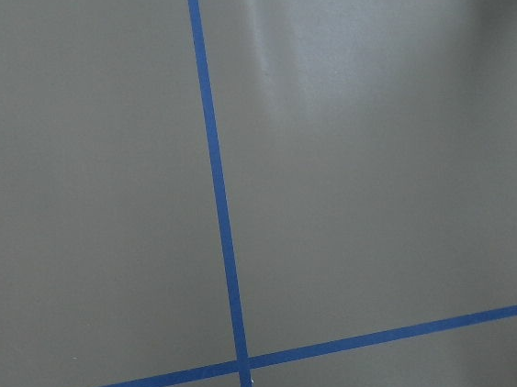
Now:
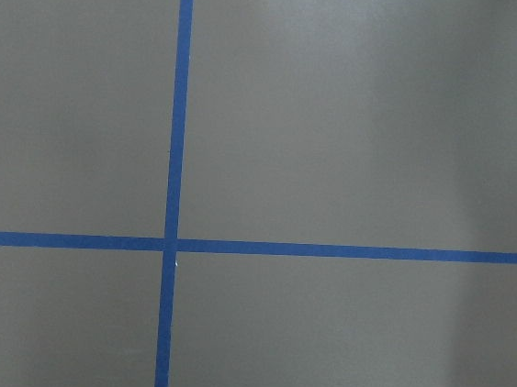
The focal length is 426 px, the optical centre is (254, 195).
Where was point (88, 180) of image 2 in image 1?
[165, 324]
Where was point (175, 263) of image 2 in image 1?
[251, 380]
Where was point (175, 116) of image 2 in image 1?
[225, 250]
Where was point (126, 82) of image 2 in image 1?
[179, 233]
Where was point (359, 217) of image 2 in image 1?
[401, 301]
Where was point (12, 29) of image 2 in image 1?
[81, 212]
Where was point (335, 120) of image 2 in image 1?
[360, 220]
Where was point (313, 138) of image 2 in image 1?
[344, 240]
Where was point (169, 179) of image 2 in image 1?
[231, 306]
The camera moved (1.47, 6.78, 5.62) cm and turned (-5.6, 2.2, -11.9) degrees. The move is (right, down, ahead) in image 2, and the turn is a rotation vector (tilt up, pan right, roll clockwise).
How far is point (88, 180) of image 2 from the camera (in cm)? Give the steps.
Same point in image 1: (165, 324)
Lens distortion: small
Without the rotation = (165, 324) rotated by (5.6, -2.2, 11.9) degrees = (130, 259)
Disparity in y = 259 - 180 = 79 px
Pixels from centre = 259 - 195 = 64 px
Depth = (focal length * move down - pixels from centre * move ahead) / disparity = (426 * 6.78 - 64 * 5.62) / 79 = (2888.28 - 359.68) / 79 = 2528.6 / 79 = 32.0 cm
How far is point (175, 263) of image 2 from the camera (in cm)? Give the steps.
Same point in image 1: (251, 380)
Lens distortion: small
Without the rotation = (251, 380) rotated by (5.6, -2.2, 11.9) degrees = (203, 327)
Disparity in y = 327 - 263 = 64 px
Pixels from centre = 327 - 195 = 132 px
Depth = (focal length * move down - pixels from centre * move ahead) / disparity = (426 * 6.78 - 132 * 5.62) / 64 = (2888.28 - 741.84) / 64 = 2146.44 / 64 = 33.5 cm
